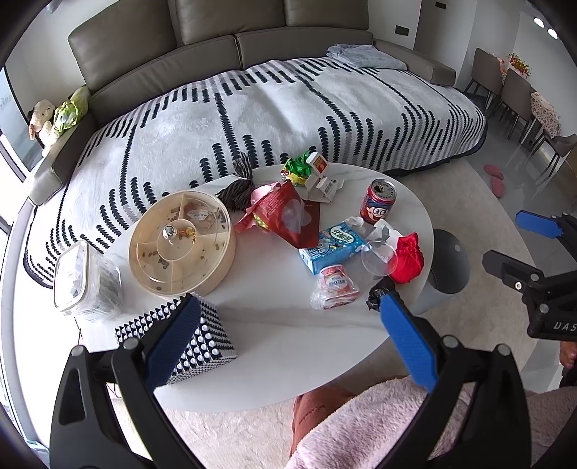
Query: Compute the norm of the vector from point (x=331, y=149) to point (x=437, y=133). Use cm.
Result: 61.4 cm
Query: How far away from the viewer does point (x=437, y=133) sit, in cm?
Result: 80.5 cm
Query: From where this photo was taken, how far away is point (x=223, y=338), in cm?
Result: 33.9 cm
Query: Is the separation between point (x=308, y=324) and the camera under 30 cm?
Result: Nope
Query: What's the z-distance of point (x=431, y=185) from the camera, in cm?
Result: 105.5 cm
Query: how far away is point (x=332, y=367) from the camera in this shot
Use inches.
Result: 13.4 in
